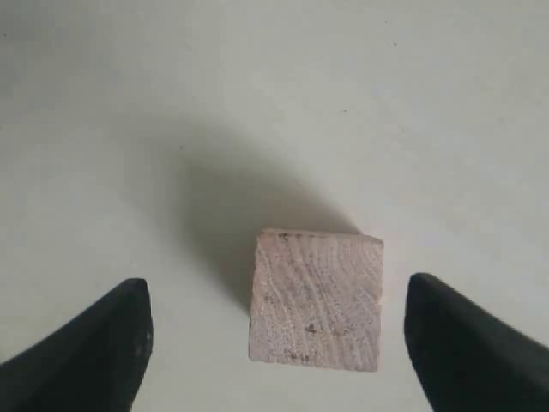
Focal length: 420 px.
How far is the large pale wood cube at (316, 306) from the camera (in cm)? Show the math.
True size: about 5.0 cm
Edge pixels: (312, 365), (322, 233)
Size in the image = sqrt((322 - 312)^2 + (365 - 233)^2) = 132 px
Depth = focal length * true size / size in the image = 420 * 5.0 / 132 = 15.9 cm
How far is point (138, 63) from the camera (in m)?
0.235
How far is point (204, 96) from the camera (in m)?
0.231
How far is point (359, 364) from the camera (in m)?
0.160
